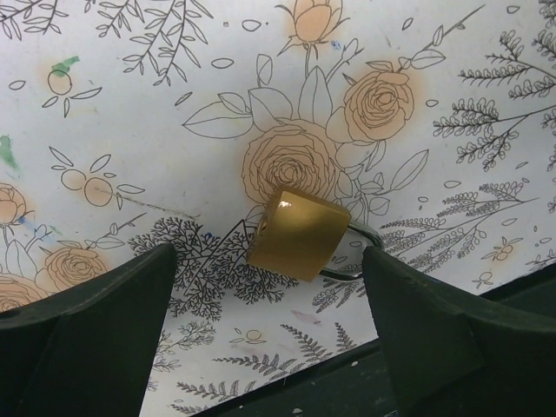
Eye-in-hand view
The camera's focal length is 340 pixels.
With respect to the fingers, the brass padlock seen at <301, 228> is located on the right.
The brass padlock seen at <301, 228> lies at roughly 0.137 metres from the camera.
